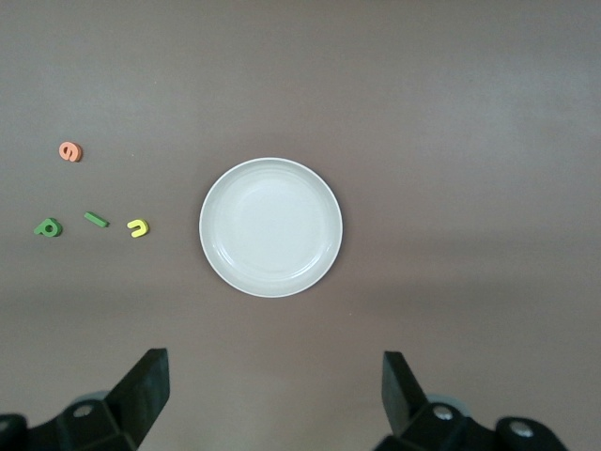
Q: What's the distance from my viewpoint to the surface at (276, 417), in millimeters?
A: The surface at (276, 417) sits about 585 mm away.
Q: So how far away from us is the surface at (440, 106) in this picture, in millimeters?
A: 502 mm or so.
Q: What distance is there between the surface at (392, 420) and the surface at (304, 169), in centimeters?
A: Around 39.3 cm, point to point.
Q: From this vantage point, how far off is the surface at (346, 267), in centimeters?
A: The surface at (346, 267) sits about 54.1 cm away.
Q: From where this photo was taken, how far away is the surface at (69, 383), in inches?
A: The surface at (69, 383) sits about 22.4 in away.
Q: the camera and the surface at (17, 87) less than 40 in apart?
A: yes
